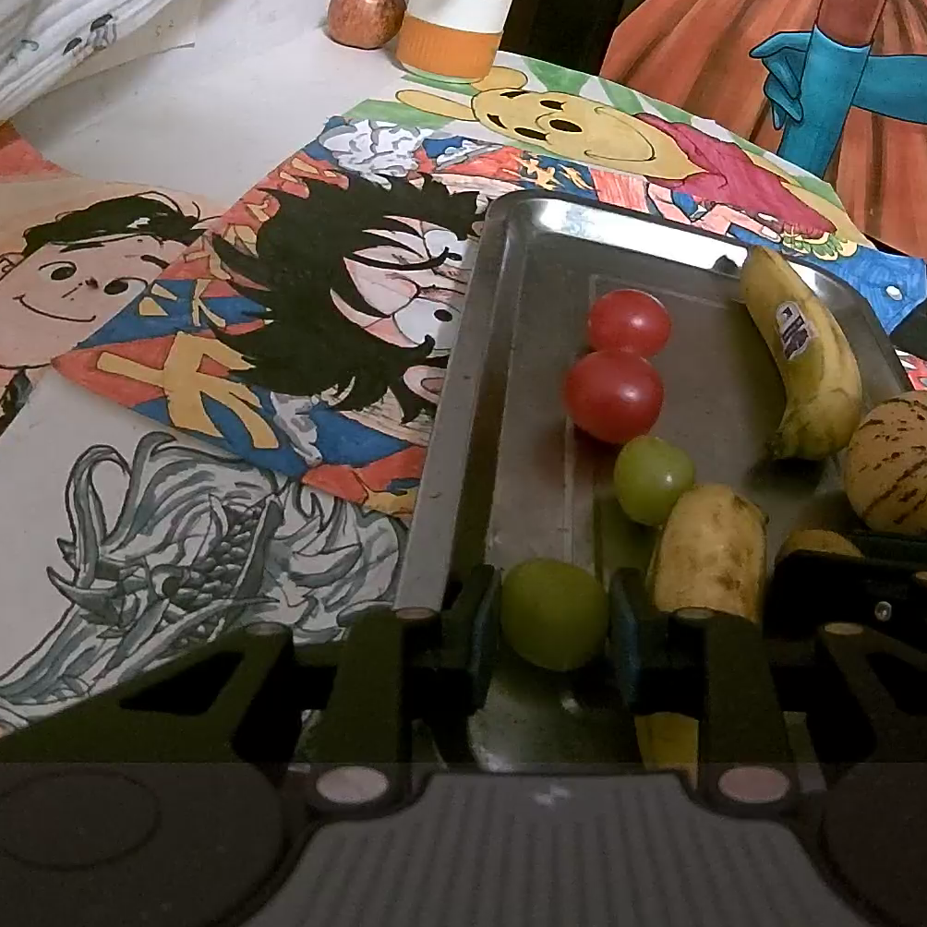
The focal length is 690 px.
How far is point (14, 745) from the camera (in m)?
0.052
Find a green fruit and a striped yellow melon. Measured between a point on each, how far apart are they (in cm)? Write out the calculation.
Green fruit: pixel (554, 607), depth ≈ 14.6 cm
Striped yellow melon: pixel (913, 462), depth ≈ 20.0 cm
Difference across the image ≈ 12.0 cm
Depth difference = 20.0 − 14.6 = 5.4 cm
Total distance = √(difference across the image² + depth difference²) = √(12.0² + 5.4²) = 13.2 cm
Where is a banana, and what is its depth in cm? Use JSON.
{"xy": [805, 341], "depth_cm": 26.5}
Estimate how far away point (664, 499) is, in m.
0.193
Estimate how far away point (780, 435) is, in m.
0.242
